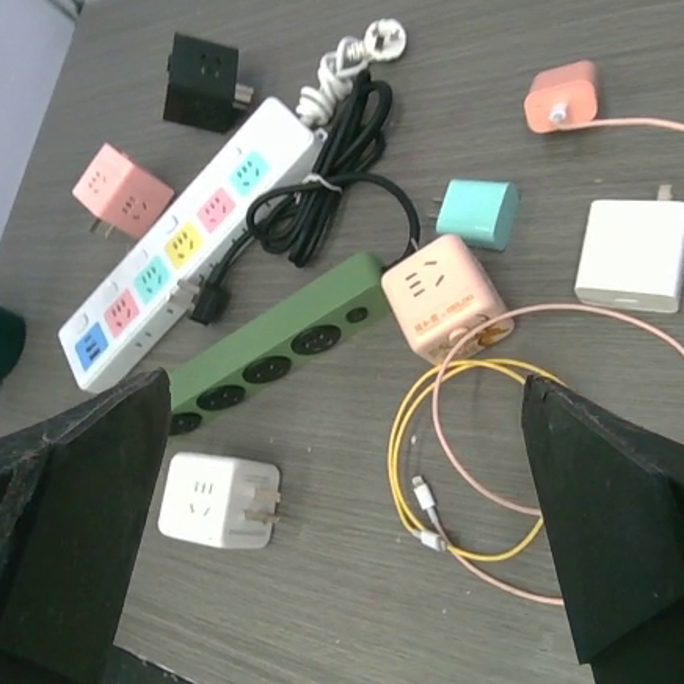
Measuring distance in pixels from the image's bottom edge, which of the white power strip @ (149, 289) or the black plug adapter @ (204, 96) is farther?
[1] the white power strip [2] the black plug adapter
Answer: [2]
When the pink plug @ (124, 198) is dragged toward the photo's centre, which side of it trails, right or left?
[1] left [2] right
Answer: [1]
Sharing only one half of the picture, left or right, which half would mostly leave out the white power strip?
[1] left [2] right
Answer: [2]
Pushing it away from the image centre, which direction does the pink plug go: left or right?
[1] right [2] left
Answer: [2]
